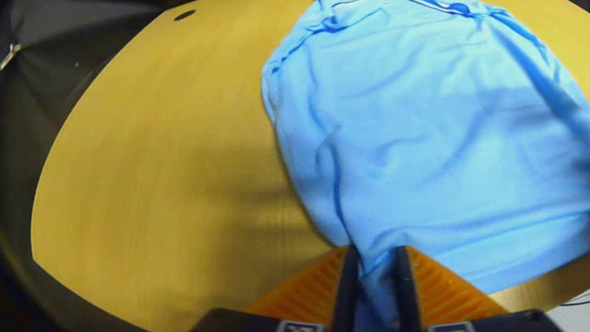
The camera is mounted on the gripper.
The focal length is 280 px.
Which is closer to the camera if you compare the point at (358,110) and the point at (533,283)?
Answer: The point at (533,283).
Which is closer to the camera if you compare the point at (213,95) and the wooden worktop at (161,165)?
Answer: The wooden worktop at (161,165).
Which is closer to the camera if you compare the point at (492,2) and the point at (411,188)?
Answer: The point at (411,188).
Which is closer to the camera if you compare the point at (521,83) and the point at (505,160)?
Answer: The point at (505,160).
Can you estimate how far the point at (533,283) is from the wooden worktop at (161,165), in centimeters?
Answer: 29.9 cm.
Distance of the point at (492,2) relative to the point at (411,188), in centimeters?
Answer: 44.6 cm.
